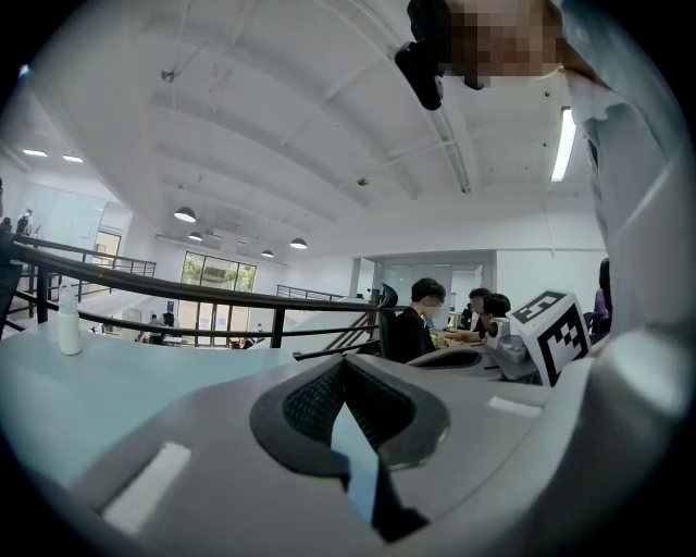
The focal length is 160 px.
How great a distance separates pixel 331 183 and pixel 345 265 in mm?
2198

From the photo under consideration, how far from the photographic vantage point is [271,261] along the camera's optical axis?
601.7cm

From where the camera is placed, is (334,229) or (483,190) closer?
(483,190)

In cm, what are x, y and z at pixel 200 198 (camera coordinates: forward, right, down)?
(398.5, -449.7, -243.5)

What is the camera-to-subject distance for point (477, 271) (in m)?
3.454

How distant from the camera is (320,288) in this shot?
5141 mm

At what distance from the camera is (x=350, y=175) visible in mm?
3286

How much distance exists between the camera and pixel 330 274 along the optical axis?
4.992 m

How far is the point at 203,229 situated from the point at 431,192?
7351mm

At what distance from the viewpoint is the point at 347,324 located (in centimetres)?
326.0

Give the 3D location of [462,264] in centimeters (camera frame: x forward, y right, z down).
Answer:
(363.9, 296.9, -27.5)

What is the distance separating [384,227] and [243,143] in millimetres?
3643

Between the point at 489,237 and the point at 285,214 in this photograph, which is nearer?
the point at 489,237

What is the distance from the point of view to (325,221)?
5265mm

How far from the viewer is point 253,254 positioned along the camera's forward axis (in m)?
5.820

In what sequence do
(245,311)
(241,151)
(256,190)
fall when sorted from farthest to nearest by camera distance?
1. (245,311)
2. (256,190)
3. (241,151)

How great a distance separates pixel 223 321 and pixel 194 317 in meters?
1.210

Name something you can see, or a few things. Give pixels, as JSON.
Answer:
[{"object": "bottle", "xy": [71, 327]}]
